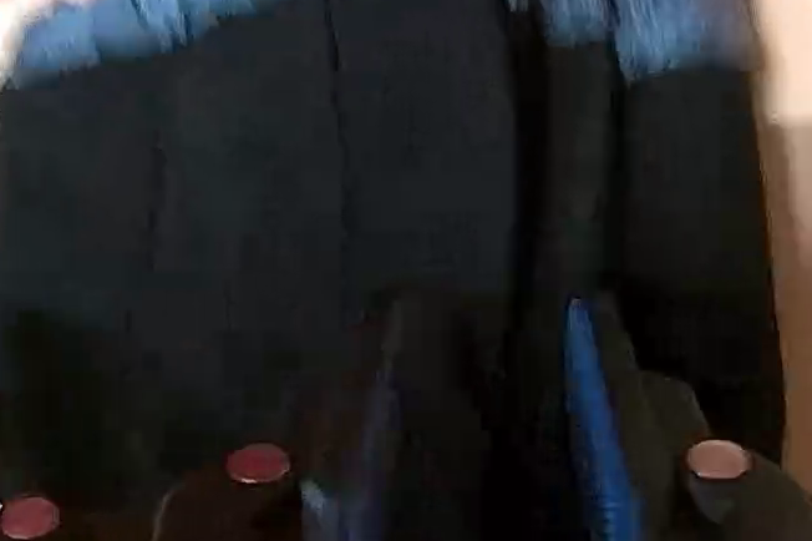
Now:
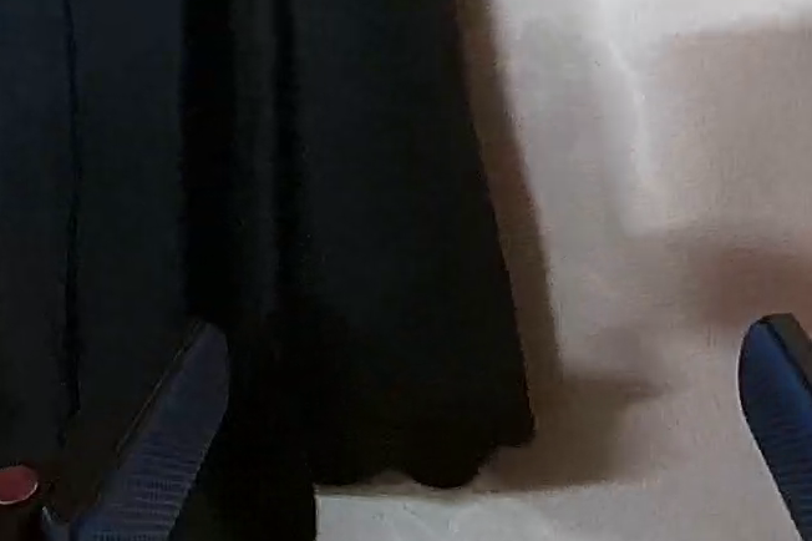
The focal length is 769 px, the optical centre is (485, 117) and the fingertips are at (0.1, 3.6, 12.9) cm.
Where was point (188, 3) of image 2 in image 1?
[517, 110]
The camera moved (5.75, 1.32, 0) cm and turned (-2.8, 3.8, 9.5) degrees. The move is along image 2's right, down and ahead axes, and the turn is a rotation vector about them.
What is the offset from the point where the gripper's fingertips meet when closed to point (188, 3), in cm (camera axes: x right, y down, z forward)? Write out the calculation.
Match in image 1: (517, 110)
Lens distortion: large, but it has little effect on this depth
With the camera's turn undone = (517, 110) rotated by (2.8, -3.8, -9.5) degrees = (462, 72)
Parallax in x = 462 - 188 = 274 px
Pixels from centre = 462 - 485 = -23 px
Depth = (focal length * move right - pixels from centre * move ahead) / parallax = (769 * 5.75 - (-23) * 0) / 274 = (4421.75 - 0) / 274 = 4421.75 / 274 = 16.1 cm
Right of the camera ≈ -6.6 cm
Down from the camera ≈ -2.5 cm
From the fingertips = (right, down, depth) - fingertips = (-6.6, -2.5, 16.1) - (0.1, 3.6, 12.9) = (-6.7, -6.1, 3.2) cm
Between the fingers? no
